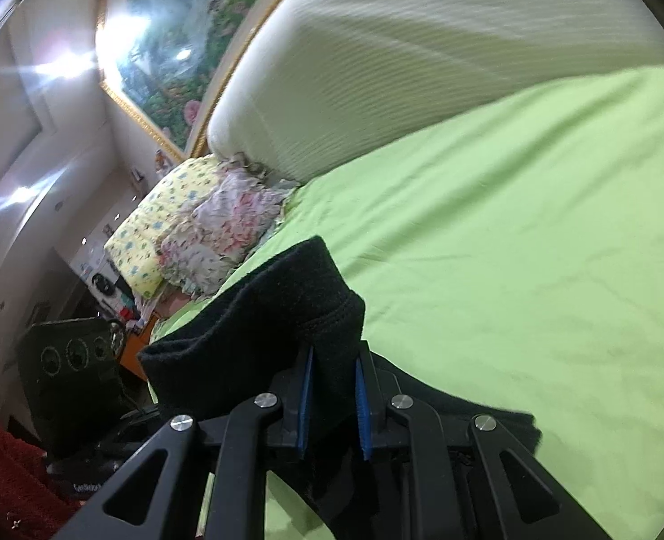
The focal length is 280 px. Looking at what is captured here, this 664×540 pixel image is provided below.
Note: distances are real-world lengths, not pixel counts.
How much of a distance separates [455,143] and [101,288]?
3601mm

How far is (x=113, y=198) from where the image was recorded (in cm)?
255.5

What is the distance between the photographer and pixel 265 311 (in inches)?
4.61

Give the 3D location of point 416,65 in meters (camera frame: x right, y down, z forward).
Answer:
(0.130, -0.318, 0.329)

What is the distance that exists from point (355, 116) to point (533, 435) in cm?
53.0

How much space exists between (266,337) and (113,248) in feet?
3.23

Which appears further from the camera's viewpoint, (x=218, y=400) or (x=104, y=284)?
(x=104, y=284)

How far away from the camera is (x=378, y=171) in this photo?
1.487ft

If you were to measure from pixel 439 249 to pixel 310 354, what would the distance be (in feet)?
0.71

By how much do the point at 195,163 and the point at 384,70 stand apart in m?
0.79

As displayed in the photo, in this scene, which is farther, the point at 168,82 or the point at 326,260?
the point at 168,82

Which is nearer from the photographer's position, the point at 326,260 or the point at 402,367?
the point at 326,260

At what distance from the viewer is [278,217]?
2.423 feet

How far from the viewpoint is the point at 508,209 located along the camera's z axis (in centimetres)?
22.9

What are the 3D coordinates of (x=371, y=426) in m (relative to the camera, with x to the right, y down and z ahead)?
(0.011, 0.045, 0.071)

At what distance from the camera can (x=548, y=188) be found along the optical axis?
198 mm

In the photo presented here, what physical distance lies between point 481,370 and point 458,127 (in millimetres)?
344

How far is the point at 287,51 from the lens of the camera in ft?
1.29

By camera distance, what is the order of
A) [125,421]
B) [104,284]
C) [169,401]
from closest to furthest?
1. [169,401]
2. [125,421]
3. [104,284]

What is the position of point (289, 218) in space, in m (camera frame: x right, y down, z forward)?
(-0.102, -0.125, 0.662)

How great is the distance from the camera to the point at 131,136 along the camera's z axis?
1736mm

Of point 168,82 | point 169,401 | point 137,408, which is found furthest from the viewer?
point 168,82

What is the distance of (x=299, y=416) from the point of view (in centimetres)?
7.4
